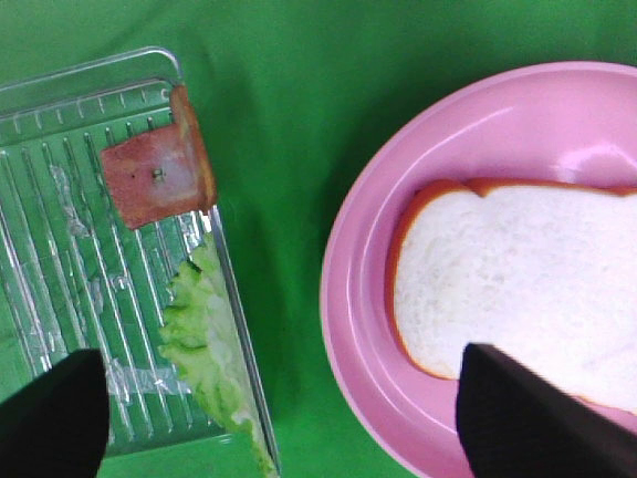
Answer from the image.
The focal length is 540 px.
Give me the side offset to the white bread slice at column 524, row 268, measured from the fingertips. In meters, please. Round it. Right 0.11 m.
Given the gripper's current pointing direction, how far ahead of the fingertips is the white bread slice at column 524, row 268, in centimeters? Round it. 12 cm.
